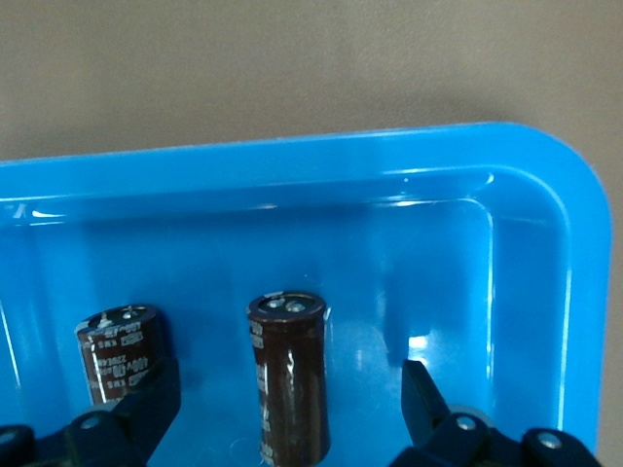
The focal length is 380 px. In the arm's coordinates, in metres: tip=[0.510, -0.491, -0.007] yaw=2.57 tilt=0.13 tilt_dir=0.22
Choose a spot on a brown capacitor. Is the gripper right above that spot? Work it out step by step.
Brown capacitor: at (290, 375)
Going straight down, the gripper lands at: (290, 380)
Gap right in the picture: about 0.005 m
Gap up in the picture: about 0.019 m
Picture right, in the arm's axes = (cos(yaw), sin(yaw)) = (cos(2.57), sin(2.57)) = (-0.841, 0.541)
Picture up, in the arm's axes = (-sin(yaw), cos(yaw)) = (-0.541, -0.841)
Move = gap right * picture right + gap up * picture up = 0.005 * (-0.841, 0.541) + 0.019 * (-0.541, -0.841) = (-0.014, -0.013) m
Goal = tip + move = (0.510, -0.491) + (-0.014, -0.013) = (0.496, -0.504) m
Distance to move = sqrt((-0.014)^2 + (-0.013)^2) = 0.019 m
Lined up (within 0.02 m)? 0.019 < 0.02, so yes
